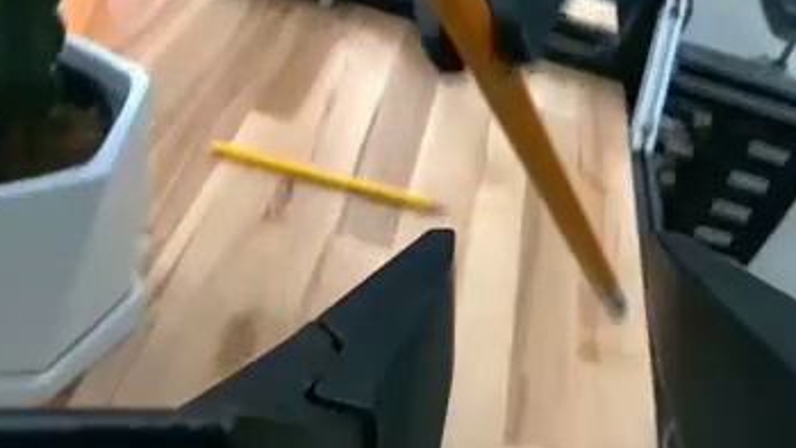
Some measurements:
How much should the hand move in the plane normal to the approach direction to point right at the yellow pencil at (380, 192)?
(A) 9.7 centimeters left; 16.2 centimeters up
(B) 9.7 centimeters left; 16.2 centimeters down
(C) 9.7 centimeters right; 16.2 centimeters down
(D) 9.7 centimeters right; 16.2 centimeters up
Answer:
B
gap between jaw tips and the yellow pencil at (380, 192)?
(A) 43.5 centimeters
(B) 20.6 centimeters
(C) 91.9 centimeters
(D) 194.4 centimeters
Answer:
A
